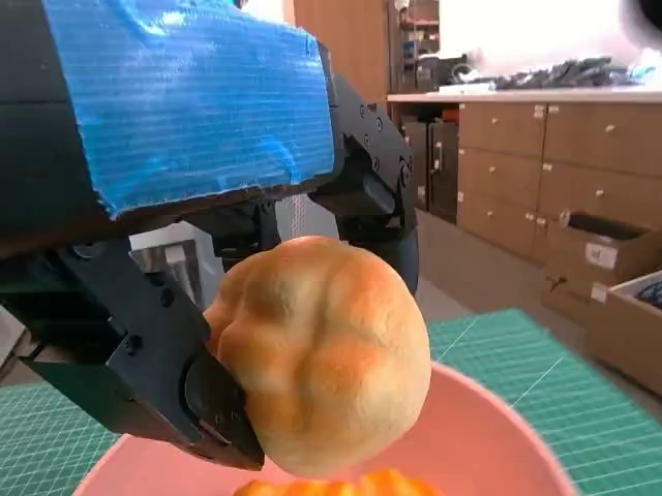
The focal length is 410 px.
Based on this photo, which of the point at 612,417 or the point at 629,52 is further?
the point at 629,52

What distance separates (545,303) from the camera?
70.02 inches

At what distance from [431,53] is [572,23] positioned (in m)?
1.459

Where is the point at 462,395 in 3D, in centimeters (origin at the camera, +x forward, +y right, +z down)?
(21.5, 7.1, 7.7)

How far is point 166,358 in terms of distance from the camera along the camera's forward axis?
0.083 metres

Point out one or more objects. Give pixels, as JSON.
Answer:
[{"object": "bread", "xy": [321, 351]}]

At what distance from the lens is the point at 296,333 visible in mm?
103

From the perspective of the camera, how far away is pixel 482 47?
2702mm

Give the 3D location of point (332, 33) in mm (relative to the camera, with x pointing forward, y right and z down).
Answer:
(3399, 25, -1831)

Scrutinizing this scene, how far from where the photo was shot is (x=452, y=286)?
202.8 centimetres

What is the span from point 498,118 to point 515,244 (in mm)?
695

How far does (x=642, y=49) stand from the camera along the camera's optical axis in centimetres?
176.9

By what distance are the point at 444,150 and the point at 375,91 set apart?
102.6 cm

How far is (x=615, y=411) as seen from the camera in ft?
1.017

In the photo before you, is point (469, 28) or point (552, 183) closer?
point (552, 183)

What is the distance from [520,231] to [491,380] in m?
2.029

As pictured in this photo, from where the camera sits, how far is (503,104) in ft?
7.044
